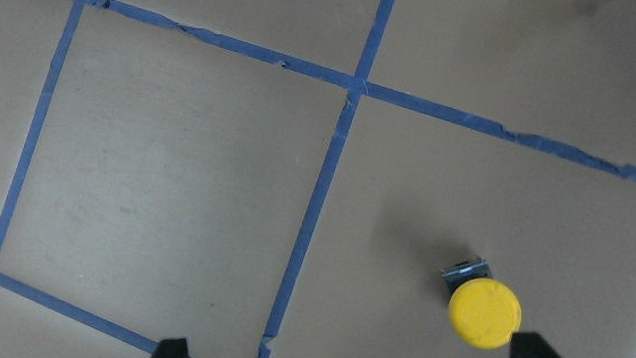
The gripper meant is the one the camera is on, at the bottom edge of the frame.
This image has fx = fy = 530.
gripper advance to level with the cap near (484,309) (inches) ... 5
L/R of the cap near (484,309) w.r.t. gripper ... right
